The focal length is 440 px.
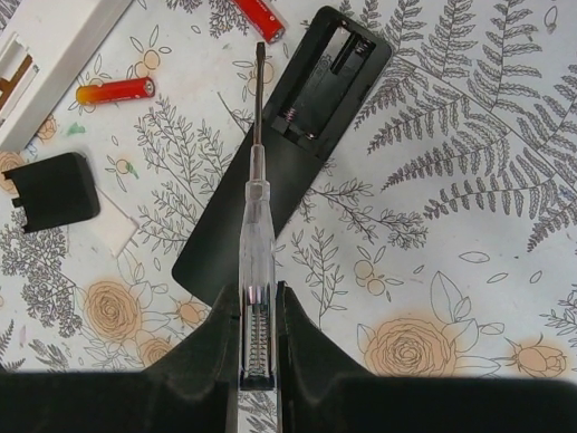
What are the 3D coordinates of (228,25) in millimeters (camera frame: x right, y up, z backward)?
(-29, 91, -211)

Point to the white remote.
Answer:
[54,45]

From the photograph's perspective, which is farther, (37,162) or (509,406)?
(37,162)

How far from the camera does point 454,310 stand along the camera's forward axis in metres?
0.20

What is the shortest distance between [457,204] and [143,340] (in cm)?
18.9

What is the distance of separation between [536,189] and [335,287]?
9.8 centimetres

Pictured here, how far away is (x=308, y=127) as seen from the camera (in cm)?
19.7

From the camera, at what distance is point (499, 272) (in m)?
0.20

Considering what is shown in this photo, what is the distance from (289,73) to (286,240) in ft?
0.26

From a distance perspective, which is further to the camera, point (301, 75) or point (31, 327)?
point (31, 327)

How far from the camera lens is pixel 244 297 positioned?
12.8cm

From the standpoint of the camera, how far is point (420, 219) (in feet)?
0.67

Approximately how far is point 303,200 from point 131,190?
3.84 inches

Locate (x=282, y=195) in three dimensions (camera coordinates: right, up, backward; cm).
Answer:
(-0.3, 0.9, -20.5)

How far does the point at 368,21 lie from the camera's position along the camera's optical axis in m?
0.20

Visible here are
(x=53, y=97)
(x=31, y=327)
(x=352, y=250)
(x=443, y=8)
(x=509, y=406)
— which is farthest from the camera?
(x=31, y=327)

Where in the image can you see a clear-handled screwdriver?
(257, 212)

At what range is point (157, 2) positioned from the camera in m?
0.22

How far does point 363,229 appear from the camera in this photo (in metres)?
0.21
